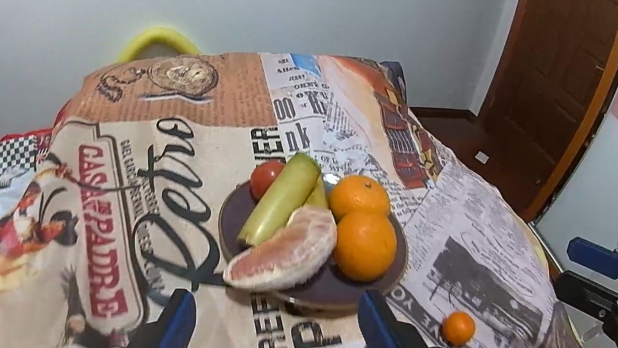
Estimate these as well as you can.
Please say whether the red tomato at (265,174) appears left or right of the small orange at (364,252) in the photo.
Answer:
Left.
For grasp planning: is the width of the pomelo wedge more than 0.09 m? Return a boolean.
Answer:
False
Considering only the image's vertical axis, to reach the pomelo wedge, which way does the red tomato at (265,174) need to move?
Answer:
Down.
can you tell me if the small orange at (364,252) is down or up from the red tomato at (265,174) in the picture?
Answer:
Down.
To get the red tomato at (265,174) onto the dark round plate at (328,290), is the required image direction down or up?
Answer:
Down.
